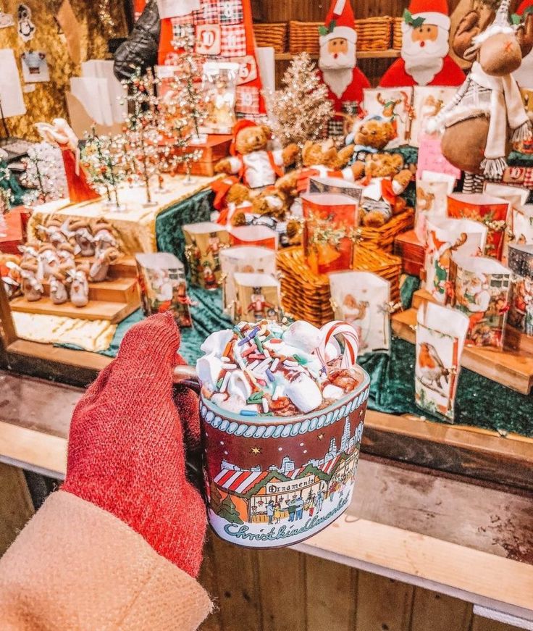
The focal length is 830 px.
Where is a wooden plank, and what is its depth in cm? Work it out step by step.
Pixel: (76, 312)
Endpoints: (11, 306), (135, 309)
Apparent size = √((135 − 11)² + (309 − 306)²) = 124 px
Actual size ≈ 24.9 cm
Distance from the camera = focal length × actual size ÷ apparent size = 830 × 24.9 ÷ 124 = 166.7 cm
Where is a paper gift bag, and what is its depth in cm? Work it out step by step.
Pixel: (439, 358)
Endpoints: (436, 415), (442, 306)
Apparent size = √((442 − 436)² + (415 − 306)²) = 109 px
Actual size ≈ 16.1 cm
Distance from the camera = focal length × actual size ÷ apparent size = 830 × 16.1 ÷ 109 = 122.6 cm
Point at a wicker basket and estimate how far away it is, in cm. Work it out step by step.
Pixel: (316, 287)
Endpoints: (282, 291), (400, 266)
Apparent size = √((400 − 282)² + (291 − 266)²) = 121 px
Actual size ≈ 22.1 cm
Distance from the camera = focal length × actual size ÷ apparent size = 830 × 22.1 ÷ 121 = 151.6 cm
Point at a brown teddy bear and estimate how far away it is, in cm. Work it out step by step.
Pixel: (255, 156)
Endpoints: (229, 149), (292, 164)
Apparent size = √((292 − 229)² + (164 − 149)²) = 65 px
Actual size ≈ 15.0 cm
Distance from the camera = focal length × actual size ÷ apparent size = 830 × 15.0 ÷ 65 = 191.5 cm
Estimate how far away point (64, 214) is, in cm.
177.4
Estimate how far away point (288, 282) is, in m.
1.539
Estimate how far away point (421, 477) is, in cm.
111.6
